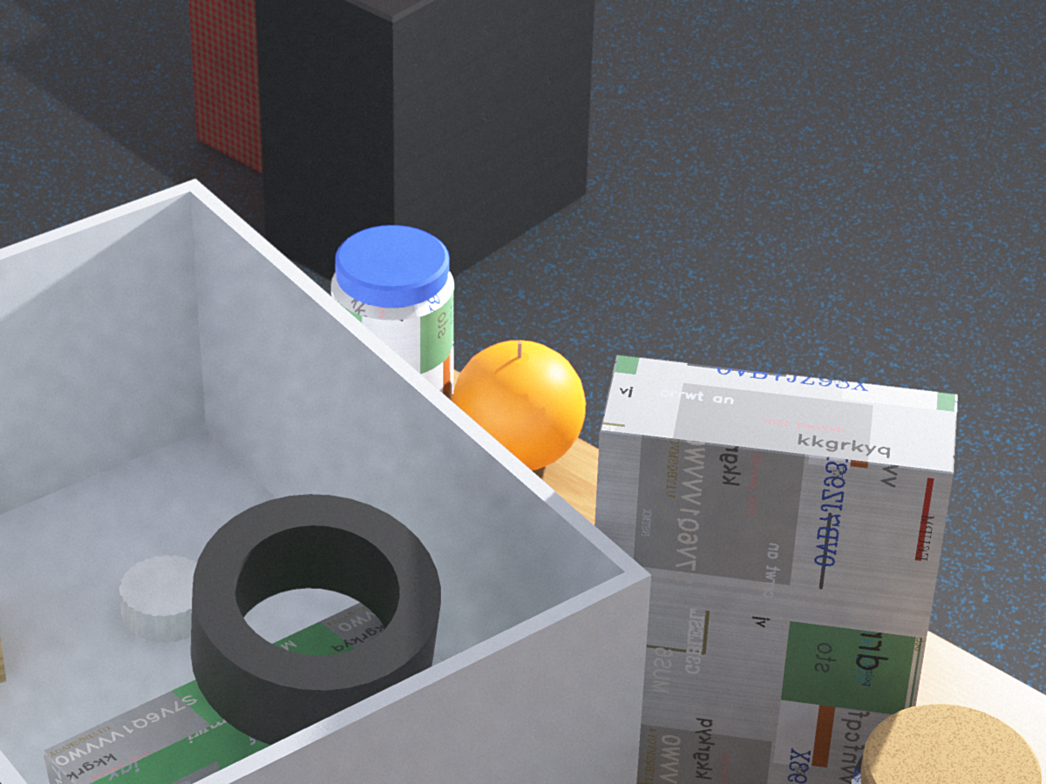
Input: Determine whether the point at (x=933, y=511) is positioned farther from the camera than the cap at (x=159, y=598).
A) No
B) Yes
Output: A
Input: Am I right that the point at (x=649, y=281) is closer to the camera than the point at (x=866, y=452), or not?
A) Yes
B) No
Output: B
Input: What's the z-distance of the box at (x=774, y=561) from the camera?
A) 4 ft
B) 7 ft
C) 13 ft
Output: A
Input: Could you work out the distance between the box at (x=774, y=561) and the cap at (x=159, y=598)?
A) 5 ft
B) 9 ft
C) 1 ft
D) 2 ft
Output: C
Input: What depth does the camera see the point at (x=876, y=661) at (feet)? A rough figure will do.
Output: 4 ft.
Input: From this vantage point, how far off is the point at (x=728, y=674)?
A) 6 ft
B) 4 ft
C) 3 ft
Output: B
